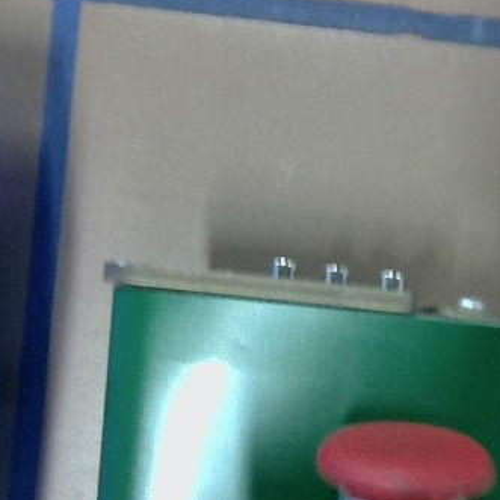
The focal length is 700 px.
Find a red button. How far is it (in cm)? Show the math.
Pixel: (404, 464)
Edge pixels: (316, 465), (493, 465)
Apparent size = 493 − 316 = 177 px
Physical size ≈ 4.3 cm
Depth = focal length × physical size / apparent size = 700 × 4.3 / 177 = 17.0 cm
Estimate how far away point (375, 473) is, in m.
0.159
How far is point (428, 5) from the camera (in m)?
0.240
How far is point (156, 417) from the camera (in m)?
0.180
